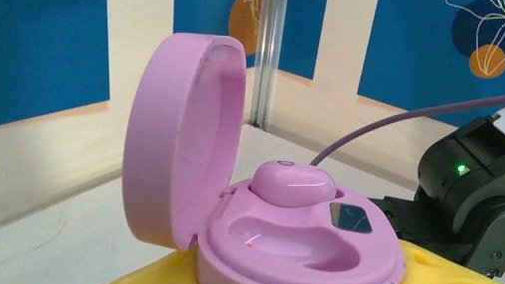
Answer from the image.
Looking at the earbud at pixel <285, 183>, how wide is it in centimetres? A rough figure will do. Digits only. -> 1
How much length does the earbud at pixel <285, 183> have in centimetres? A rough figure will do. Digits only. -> 2
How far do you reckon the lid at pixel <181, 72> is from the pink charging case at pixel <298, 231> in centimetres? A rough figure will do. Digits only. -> 4
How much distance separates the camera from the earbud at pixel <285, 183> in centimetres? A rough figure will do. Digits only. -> 9
